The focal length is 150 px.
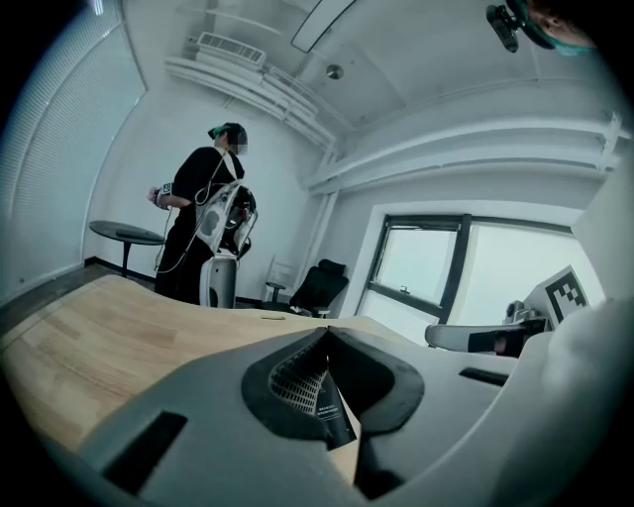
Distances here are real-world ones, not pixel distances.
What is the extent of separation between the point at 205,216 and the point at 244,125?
2046 mm

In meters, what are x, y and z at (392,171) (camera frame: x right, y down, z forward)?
(0.663, -0.769, 1.222)

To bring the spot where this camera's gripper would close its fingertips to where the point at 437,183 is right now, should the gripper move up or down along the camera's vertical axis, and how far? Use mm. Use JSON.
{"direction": "up", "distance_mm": 689}

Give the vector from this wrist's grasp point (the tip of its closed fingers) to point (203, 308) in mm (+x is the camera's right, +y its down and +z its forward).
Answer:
(-432, 143, 330)

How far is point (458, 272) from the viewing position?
1006mm

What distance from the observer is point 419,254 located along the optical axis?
1405 mm

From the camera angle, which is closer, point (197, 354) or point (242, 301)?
point (197, 354)

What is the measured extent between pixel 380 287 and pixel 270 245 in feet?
5.276

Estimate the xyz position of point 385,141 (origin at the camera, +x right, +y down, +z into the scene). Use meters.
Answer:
(0.536, -0.946, 1.023)

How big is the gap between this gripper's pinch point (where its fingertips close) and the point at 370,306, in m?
1.806

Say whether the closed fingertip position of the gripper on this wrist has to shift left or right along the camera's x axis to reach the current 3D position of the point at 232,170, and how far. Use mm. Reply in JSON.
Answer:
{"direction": "left", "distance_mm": 499}

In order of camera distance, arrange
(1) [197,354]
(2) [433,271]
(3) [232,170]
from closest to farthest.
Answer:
1. (1) [197,354]
2. (3) [232,170]
3. (2) [433,271]

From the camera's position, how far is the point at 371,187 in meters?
1.747

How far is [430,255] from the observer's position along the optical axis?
1307 millimetres

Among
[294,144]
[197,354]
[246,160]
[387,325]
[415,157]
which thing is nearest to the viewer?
[197,354]

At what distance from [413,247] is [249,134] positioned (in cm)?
262.3

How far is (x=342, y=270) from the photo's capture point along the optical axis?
1.739 metres

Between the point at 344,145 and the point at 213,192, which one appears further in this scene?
the point at 344,145

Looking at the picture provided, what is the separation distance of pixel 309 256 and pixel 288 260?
446 mm

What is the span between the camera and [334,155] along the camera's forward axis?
2.120m

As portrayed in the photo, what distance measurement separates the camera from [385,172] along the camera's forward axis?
1.272m

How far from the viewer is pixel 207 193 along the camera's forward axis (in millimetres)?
590

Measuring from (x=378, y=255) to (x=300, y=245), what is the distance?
1.229 meters

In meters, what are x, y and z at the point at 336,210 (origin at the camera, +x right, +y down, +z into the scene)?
(0.227, -0.674, 2.255)

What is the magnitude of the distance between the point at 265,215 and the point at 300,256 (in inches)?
33.27

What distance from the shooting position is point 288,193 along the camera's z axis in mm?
2187

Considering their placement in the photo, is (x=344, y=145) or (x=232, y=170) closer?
(x=232, y=170)
